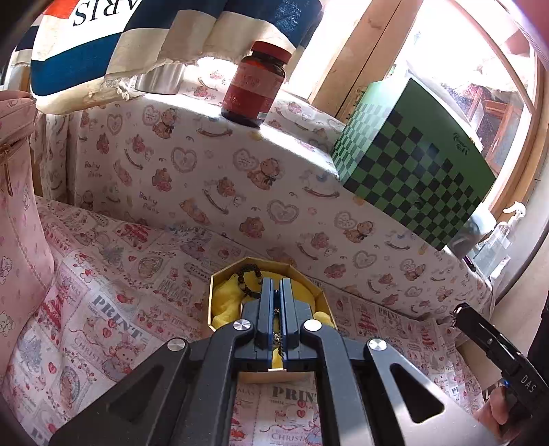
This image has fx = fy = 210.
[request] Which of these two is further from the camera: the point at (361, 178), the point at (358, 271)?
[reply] the point at (358, 271)
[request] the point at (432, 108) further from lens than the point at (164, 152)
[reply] no
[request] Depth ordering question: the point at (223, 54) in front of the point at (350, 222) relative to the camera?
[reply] yes
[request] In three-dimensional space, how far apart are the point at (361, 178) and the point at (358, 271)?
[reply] 15.2 cm
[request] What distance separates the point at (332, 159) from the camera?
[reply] 27.1 cm
